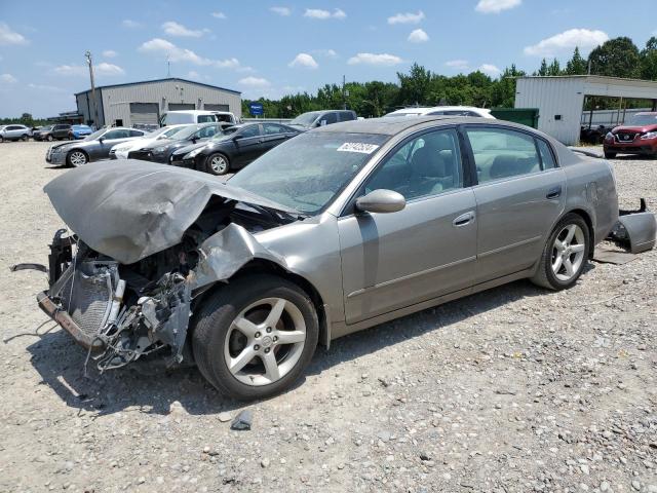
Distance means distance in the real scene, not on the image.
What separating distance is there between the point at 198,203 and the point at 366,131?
1.57 meters

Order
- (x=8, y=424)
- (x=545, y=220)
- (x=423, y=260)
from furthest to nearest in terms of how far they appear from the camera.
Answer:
(x=545, y=220) → (x=423, y=260) → (x=8, y=424)

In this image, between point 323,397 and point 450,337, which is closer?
point 323,397

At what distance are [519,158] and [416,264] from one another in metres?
1.56

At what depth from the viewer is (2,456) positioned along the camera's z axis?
9.04 ft

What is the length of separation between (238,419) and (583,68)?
6538 centimetres

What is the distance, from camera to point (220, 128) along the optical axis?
58.7 feet

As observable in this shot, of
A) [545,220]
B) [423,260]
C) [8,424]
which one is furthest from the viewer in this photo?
[545,220]

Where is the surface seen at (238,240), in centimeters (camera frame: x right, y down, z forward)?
(-51, -3, 298)

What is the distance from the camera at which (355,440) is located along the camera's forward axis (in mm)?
2844

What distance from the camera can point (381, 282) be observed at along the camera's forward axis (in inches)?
140

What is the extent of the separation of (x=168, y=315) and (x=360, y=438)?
125cm

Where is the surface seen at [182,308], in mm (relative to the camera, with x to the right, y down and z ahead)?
(-803, 341, 2873)

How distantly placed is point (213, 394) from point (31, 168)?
19.0 metres

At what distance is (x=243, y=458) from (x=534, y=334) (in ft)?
8.07

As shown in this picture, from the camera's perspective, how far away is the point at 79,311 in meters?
3.31

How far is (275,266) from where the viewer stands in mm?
3207

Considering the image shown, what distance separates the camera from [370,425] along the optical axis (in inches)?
117

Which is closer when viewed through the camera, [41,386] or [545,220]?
[41,386]

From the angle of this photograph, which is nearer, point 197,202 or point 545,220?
point 197,202

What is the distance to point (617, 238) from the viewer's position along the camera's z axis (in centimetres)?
602

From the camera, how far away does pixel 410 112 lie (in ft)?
48.4

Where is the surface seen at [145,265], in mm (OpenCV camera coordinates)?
(-1222, 127, 3490)
